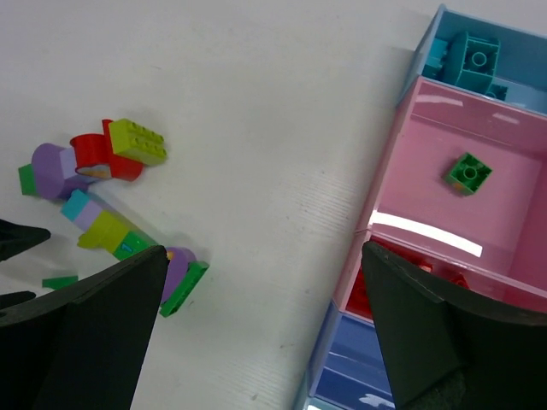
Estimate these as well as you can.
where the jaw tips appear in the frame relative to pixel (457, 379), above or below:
Above.
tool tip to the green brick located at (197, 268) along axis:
9 centimetres.
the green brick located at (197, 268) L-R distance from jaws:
7 centimetres left.
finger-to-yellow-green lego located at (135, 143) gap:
23 centimetres.
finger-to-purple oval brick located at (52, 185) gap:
32 centimetres.
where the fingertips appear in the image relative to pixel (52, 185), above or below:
Below.
